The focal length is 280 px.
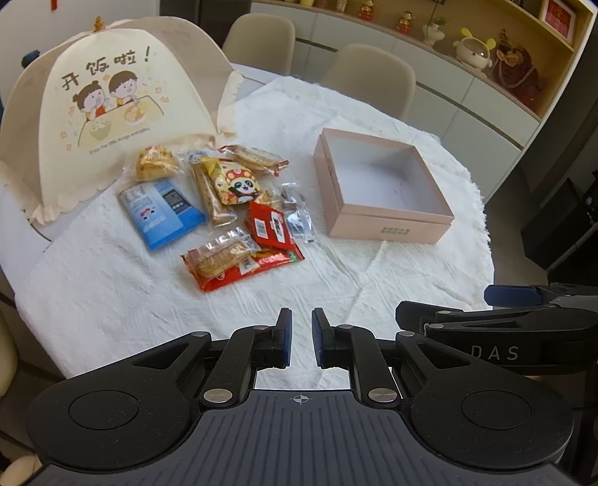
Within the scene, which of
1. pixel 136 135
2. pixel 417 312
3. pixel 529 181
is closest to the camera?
pixel 417 312

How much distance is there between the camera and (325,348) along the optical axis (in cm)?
9.6

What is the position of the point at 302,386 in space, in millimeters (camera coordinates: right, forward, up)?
(4, 283, -154)

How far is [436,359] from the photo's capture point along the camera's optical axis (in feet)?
0.257

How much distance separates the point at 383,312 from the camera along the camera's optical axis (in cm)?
35.6

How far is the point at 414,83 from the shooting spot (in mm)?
929

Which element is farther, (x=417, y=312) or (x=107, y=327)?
(x=107, y=327)

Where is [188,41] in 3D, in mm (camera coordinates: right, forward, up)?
(-319, 597, 598)

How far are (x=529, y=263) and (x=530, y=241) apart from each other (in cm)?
18.1

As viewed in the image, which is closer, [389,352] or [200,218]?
[389,352]

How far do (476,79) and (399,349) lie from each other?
1.442 meters

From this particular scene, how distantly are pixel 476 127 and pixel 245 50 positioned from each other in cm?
126.5

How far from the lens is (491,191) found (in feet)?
4.192

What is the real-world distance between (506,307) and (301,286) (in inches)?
9.57

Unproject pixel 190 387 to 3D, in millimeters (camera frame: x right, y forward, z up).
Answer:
(-31, 68, -40)

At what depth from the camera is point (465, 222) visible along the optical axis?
0.505m

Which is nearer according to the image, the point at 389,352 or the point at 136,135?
the point at 389,352

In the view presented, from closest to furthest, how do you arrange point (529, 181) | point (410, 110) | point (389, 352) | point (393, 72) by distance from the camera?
point (389, 352) → point (393, 72) → point (410, 110) → point (529, 181)

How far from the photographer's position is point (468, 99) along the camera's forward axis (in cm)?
103.3

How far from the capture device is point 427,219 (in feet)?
1.305

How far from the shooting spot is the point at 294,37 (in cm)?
114.2

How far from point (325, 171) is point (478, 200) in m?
0.411
